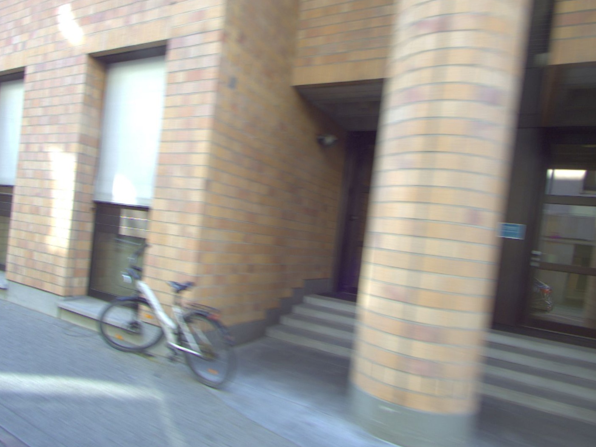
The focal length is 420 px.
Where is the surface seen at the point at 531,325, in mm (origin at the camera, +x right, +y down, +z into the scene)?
(3603, 1534, 6722)

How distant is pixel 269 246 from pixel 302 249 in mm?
1017

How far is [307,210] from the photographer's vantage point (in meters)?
6.66

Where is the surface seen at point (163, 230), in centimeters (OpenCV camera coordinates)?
(-151, 8, 461)

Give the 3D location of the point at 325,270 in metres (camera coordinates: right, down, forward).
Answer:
(0.47, 0.82, 7.52)

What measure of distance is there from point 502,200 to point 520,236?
359 centimetres

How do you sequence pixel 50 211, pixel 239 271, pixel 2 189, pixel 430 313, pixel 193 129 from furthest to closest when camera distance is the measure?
pixel 2 189 → pixel 50 211 → pixel 239 271 → pixel 193 129 → pixel 430 313

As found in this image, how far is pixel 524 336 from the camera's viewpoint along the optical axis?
5746 mm

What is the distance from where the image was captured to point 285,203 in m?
6.02

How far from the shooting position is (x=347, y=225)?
816 cm

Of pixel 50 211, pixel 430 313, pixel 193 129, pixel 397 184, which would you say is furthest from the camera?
pixel 50 211

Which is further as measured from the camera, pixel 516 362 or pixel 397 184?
pixel 516 362

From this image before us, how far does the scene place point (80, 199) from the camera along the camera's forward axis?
5529 mm

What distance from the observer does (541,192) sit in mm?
6856

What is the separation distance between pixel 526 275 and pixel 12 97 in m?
8.71

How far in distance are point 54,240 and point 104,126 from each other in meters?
1.67

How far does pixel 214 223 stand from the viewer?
462cm

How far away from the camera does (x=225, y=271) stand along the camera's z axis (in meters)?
4.87

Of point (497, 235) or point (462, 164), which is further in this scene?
point (497, 235)

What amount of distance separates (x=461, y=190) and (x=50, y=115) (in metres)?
5.54

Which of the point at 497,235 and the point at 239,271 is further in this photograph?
the point at 239,271

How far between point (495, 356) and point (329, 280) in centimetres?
310

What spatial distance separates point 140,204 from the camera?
5.24 metres
